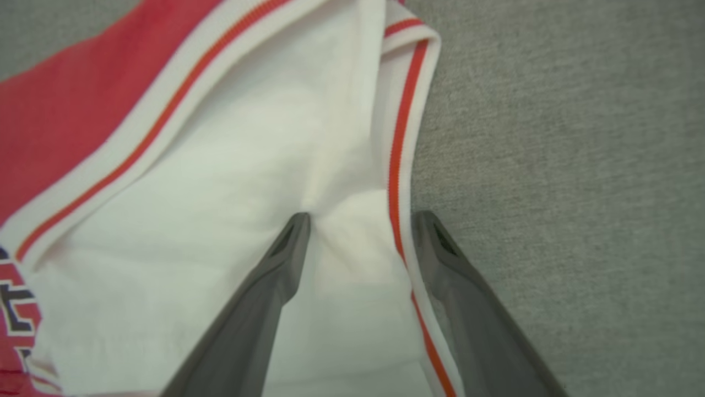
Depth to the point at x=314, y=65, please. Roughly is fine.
3 in
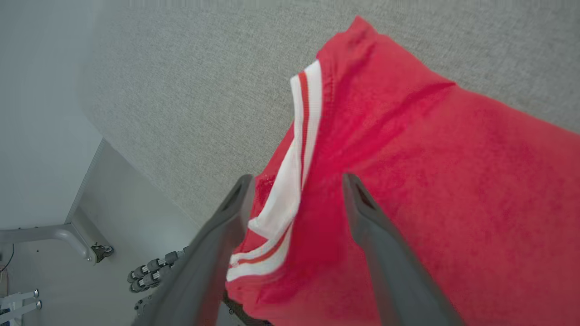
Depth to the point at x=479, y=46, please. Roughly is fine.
5 in
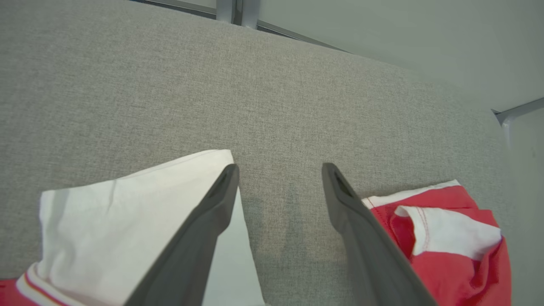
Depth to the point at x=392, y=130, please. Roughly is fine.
9 in
